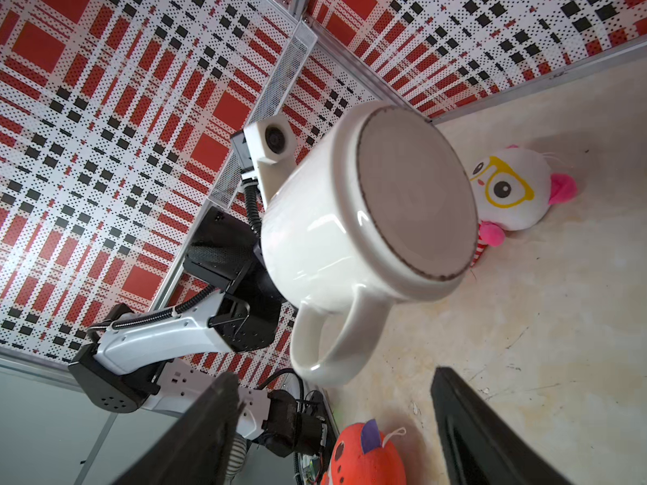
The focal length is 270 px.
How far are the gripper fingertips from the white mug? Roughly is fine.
Approximately 56 mm
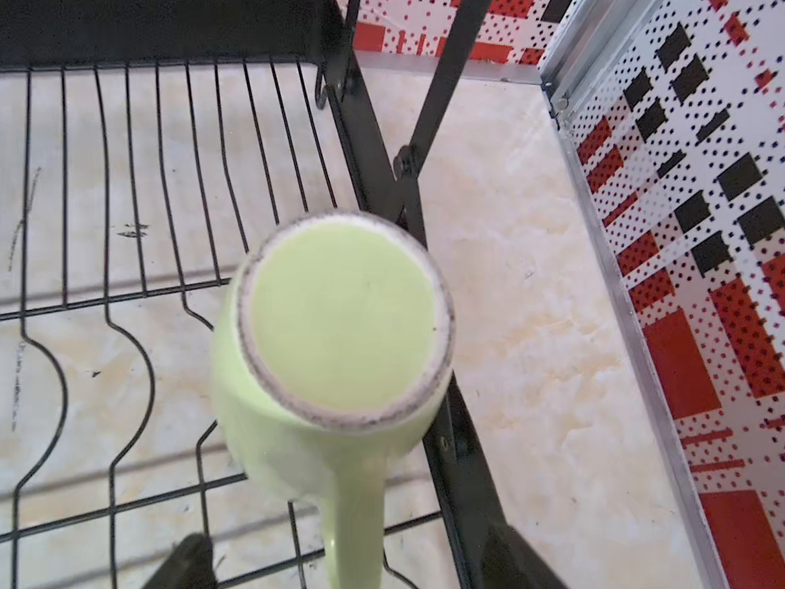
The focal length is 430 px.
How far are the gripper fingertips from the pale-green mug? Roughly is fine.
Approximately 52 mm
